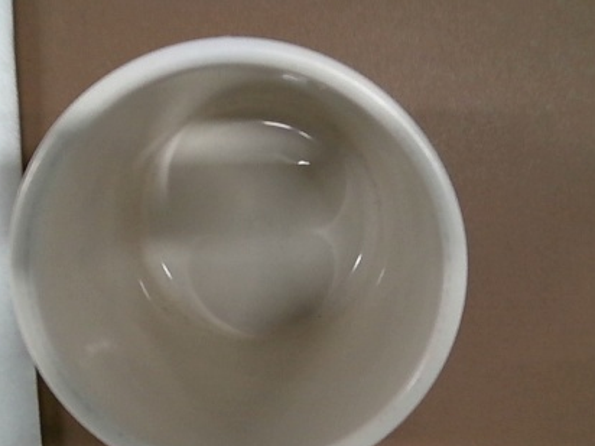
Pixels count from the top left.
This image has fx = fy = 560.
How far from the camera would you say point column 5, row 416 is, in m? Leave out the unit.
0.208
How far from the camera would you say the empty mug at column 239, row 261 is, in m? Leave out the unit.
0.196
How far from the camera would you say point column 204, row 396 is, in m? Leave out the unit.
0.156
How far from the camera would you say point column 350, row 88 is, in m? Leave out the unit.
0.134
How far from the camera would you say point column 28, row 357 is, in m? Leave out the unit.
0.206
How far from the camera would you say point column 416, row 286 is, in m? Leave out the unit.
0.140
